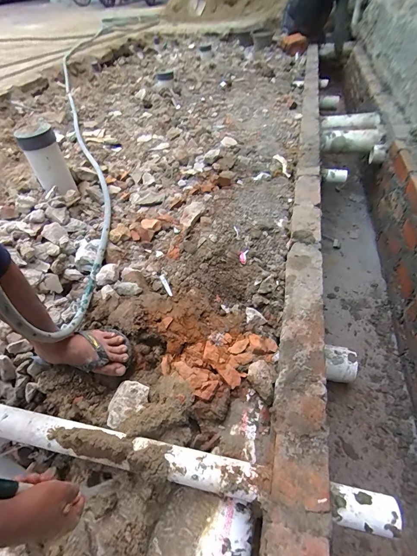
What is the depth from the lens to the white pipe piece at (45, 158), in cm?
104.6
